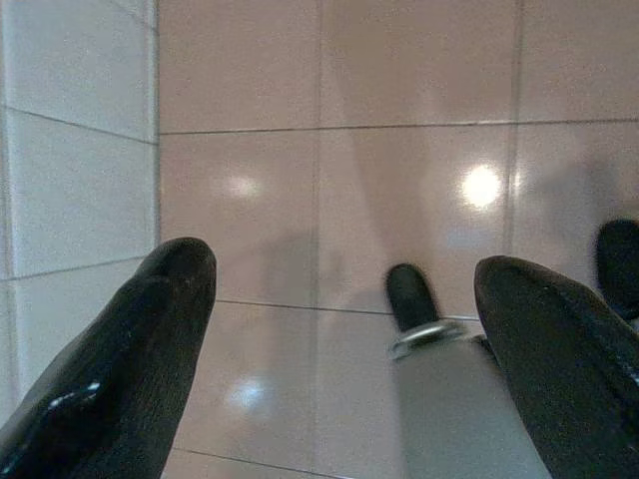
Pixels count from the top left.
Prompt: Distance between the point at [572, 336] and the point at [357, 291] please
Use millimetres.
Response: 593

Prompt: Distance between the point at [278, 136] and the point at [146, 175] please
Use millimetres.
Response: 243

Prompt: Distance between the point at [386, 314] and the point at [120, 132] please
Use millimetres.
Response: 513

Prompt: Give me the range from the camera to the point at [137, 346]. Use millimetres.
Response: 62

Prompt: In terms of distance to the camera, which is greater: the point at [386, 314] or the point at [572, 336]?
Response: point at [386, 314]

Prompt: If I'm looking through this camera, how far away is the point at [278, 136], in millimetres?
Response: 662

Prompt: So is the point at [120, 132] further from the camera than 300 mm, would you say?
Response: Yep

